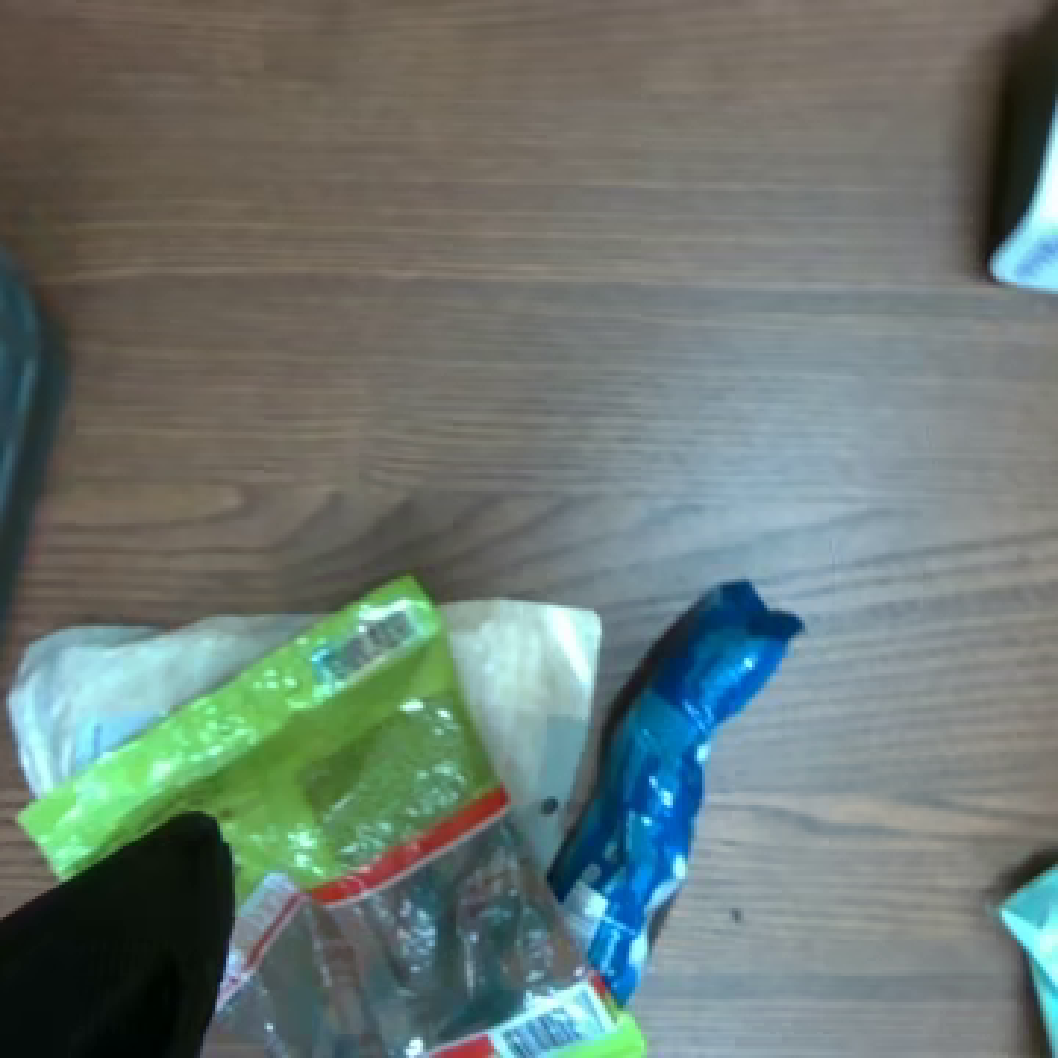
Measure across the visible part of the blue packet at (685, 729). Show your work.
Actual size ≈ 15.2 cm
Edge pixels: (581, 954), (752, 586)
Size in pixels = √((752 - 581)² + (954 - 586)²) = 406 px
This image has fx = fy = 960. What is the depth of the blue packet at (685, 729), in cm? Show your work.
Depth = focal length · actual size / size in pixels = 960 · 15.2 / 406 = 35.9 cm
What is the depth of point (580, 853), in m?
0.36
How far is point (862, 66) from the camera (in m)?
0.42
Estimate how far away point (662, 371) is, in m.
0.40
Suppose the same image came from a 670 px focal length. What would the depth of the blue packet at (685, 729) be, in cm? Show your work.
Depth = focal length · actual size / size in pixels = 670 · 15.2 / 406 = 25.1 cm
